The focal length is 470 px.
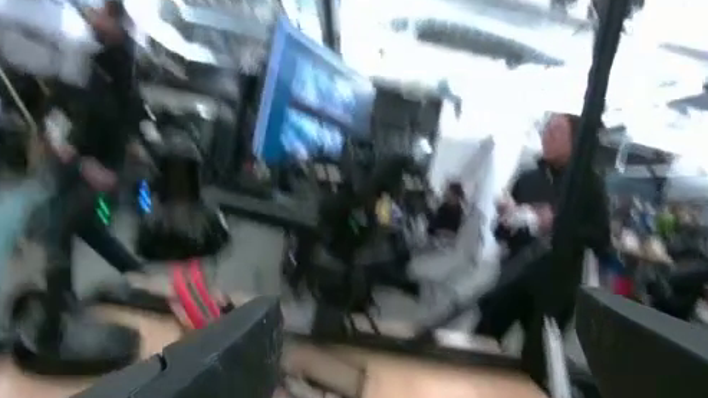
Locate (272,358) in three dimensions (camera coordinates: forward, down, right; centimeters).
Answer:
(9.7, 3.3, -1.7)

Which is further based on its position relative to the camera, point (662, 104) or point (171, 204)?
point (662, 104)

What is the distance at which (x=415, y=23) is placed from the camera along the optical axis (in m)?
4.627

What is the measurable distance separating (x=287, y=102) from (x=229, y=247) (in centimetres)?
87.8

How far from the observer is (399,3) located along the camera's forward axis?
4.599 metres

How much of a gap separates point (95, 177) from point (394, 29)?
4503 mm

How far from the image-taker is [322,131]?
167.1cm

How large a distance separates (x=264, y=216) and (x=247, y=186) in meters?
0.146

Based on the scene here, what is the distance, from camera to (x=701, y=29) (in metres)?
3.697

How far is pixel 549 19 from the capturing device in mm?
4359

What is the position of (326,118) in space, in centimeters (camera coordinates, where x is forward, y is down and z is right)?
(167.3, -28.2, -9.4)

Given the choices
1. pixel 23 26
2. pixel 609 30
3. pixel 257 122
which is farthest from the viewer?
pixel 23 26

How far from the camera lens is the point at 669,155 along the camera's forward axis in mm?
4115

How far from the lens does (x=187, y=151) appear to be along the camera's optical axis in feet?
1.973

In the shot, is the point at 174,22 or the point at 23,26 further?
the point at 174,22

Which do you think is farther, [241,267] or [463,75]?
[463,75]

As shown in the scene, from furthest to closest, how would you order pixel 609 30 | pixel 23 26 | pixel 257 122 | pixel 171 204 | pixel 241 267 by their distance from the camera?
pixel 23 26 → pixel 241 267 → pixel 257 122 → pixel 609 30 → pixel 171 204

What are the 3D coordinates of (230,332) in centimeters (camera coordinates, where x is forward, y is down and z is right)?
(8.4, 2.4, -2.2)

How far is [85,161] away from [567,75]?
15.546ft

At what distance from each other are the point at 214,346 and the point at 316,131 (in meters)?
1.580

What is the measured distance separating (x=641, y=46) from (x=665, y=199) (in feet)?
4.571

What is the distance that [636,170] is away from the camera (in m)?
4.216

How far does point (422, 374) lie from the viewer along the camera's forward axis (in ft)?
2.315
